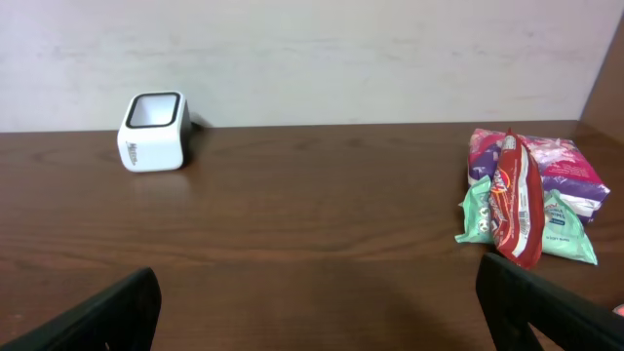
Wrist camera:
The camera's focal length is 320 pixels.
The distance separating the green packet seen at column 566, row 243 from the fingertips is 330 millimetres.
The distance from the camera to the white barcode scanner seen at column 154, row 131 comes out to 444 millimetres.
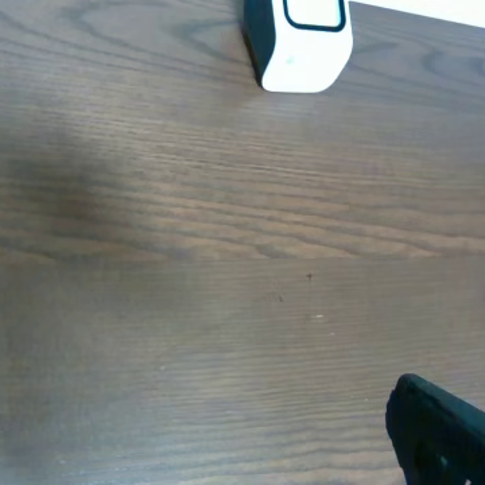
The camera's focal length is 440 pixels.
The distance separating the white barcode scanner seen at column 298, row 28 from the fingertips is 403 millimetres.
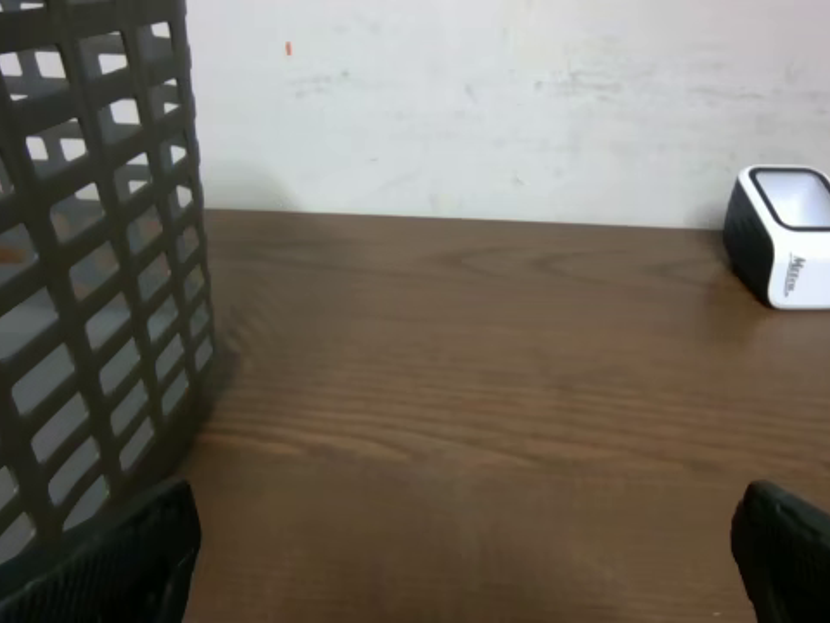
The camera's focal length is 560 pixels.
The distance separating the white barcode scanner seen at column 798, row 239 from the fingertips is 445 millimetres.
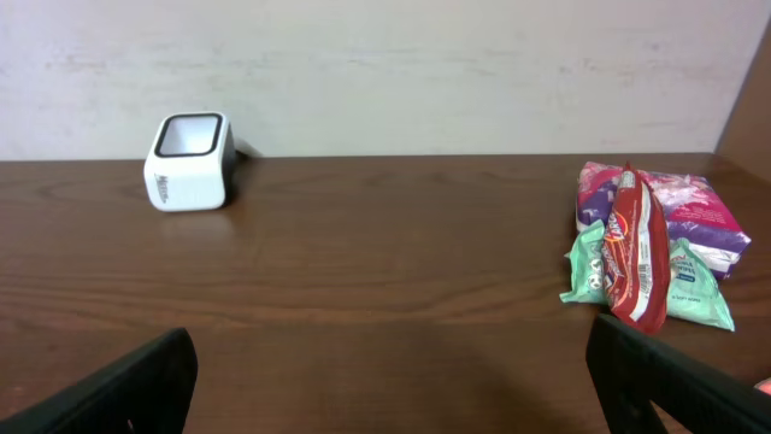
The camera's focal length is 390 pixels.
The distance separating the white barcode scanner seen at column 190, row 157 from the fingertips is 426 millimetres.
